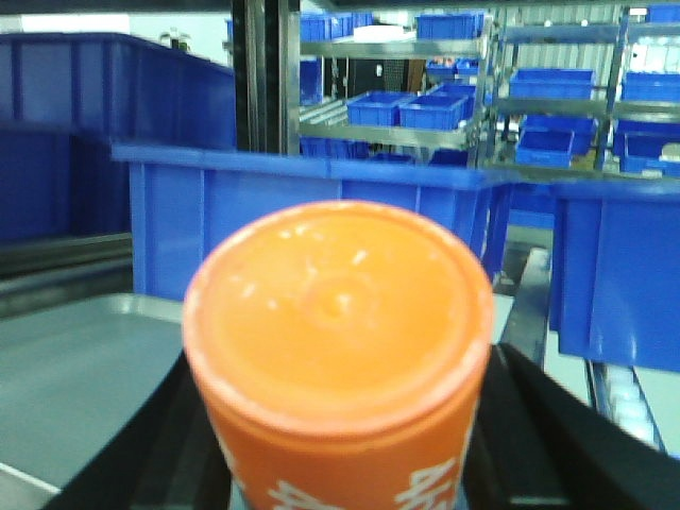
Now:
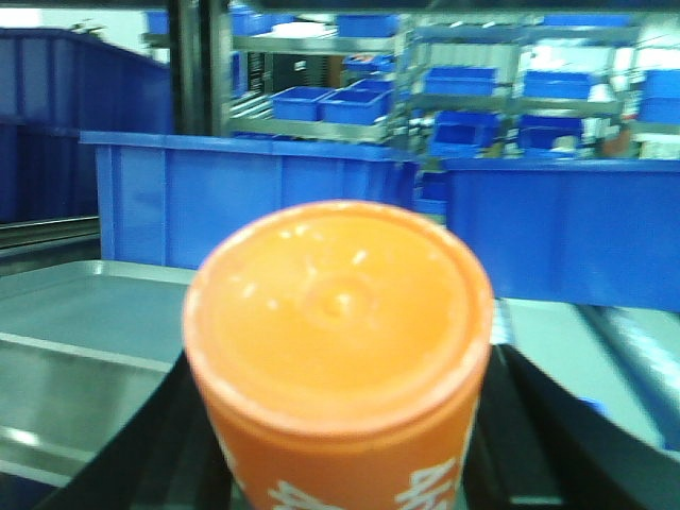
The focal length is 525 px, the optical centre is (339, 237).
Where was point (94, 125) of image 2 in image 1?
[149, 135]
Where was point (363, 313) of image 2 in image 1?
moved
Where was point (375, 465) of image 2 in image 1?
on the gripper
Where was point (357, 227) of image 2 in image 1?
moved
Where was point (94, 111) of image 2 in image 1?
[152, 119]
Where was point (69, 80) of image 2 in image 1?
[126, 87]
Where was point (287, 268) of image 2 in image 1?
moved
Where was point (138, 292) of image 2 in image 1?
[165, 338]
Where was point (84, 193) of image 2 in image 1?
hidden
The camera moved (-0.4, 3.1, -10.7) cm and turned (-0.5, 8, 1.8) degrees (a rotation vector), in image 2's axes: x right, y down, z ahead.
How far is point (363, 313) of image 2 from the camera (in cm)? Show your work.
Same point in image 1: it moved, so can't triangulate
Estimated depth ≈ 8.0 cm
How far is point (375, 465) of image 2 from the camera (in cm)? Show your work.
Same point in image 1: it moves with the camera, so can't triangulate
Estimated depth ≈ 7.1 cm
